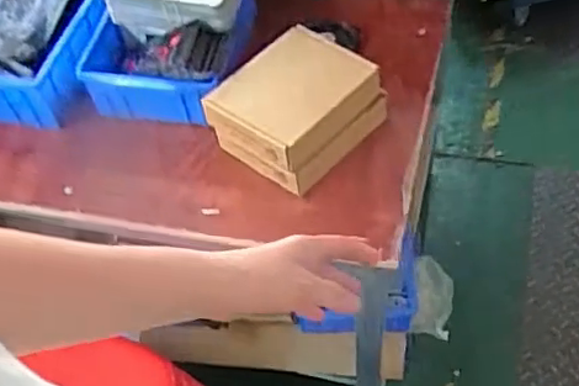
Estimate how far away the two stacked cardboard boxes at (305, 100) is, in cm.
87.5
